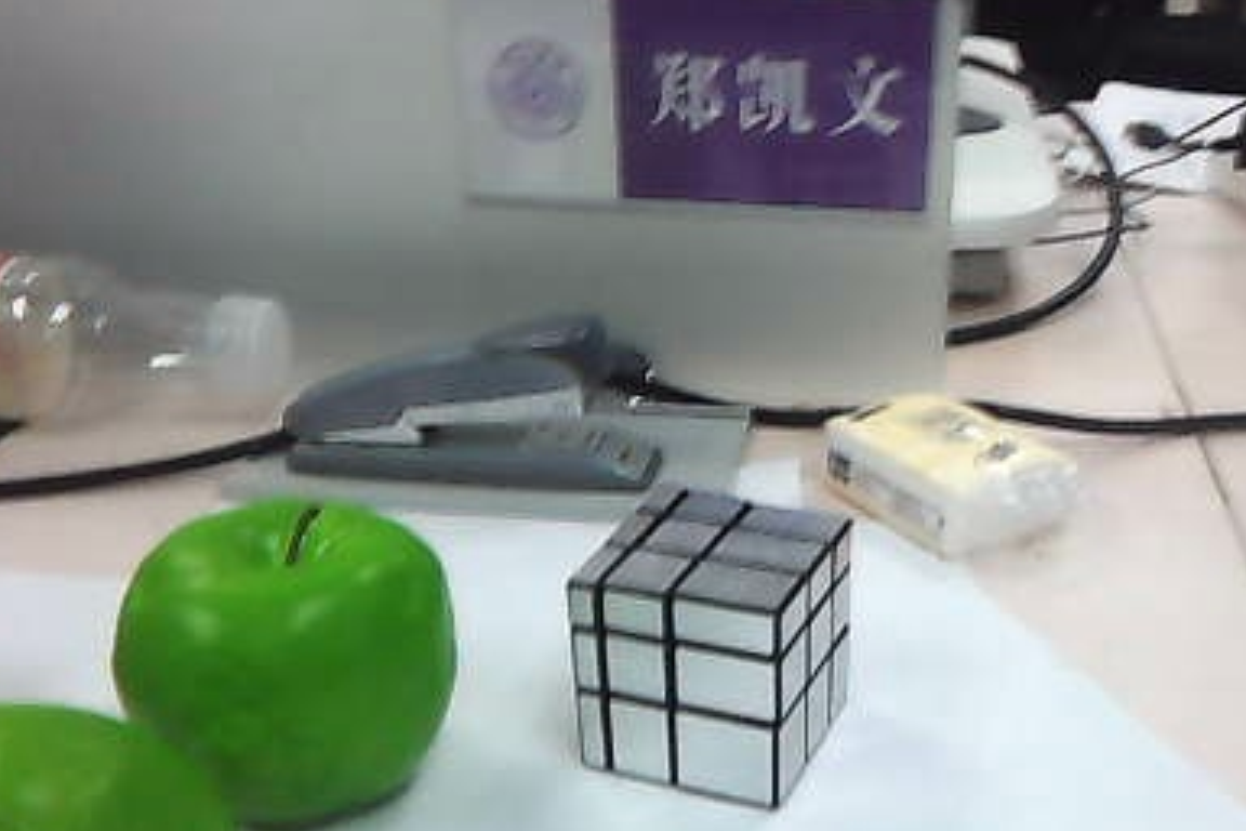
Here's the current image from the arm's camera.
1. Sweeping across the picture rightward, which of the silver mirrored puzzle cube @ [708, 615] or the grey stapler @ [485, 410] gets touched first?
the grey stapler
2. From the camera's view, which side of the grey stapler should you push, left or right, to slide it away from the silver mirrored puzzle cube @ [708, 615]?
right
3. With focus locked on the grey stapler, does the silver mirrored puzzle cube @ [708, 615] sit behind the focus or in front of the focus?
in front of the focus
